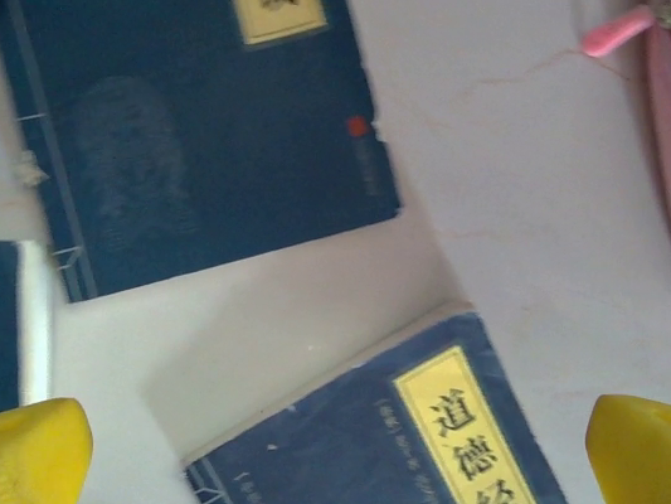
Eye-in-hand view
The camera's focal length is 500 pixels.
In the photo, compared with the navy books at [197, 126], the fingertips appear lower.
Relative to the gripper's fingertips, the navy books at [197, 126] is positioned 5 centimetres to the left, 3 centimetres up and 11 centimetres forward.
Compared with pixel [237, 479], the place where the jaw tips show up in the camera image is higher.
